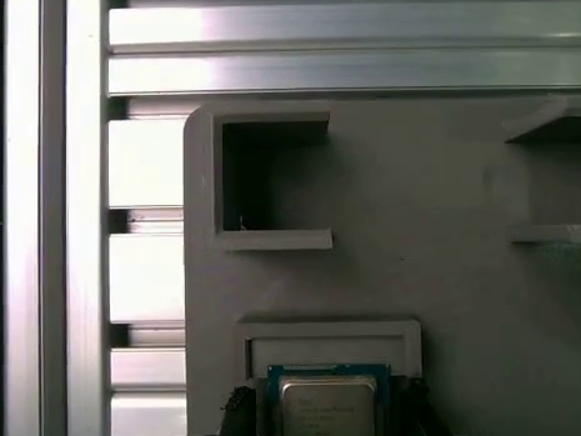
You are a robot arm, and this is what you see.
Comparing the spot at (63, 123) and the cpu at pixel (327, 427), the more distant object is the spot at (63, 123).
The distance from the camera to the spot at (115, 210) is 17.8 centimetres.
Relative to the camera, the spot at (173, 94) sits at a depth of 17.6 centimetres.
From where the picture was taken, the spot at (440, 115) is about 16.6 centimetres away.
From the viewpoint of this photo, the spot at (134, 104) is 17.8 centimetres away.
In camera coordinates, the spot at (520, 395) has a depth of 16.3 centimetres.
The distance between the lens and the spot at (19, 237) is 17.5 centimetres.
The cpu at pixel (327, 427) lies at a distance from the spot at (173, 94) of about 12.3 centimetres.
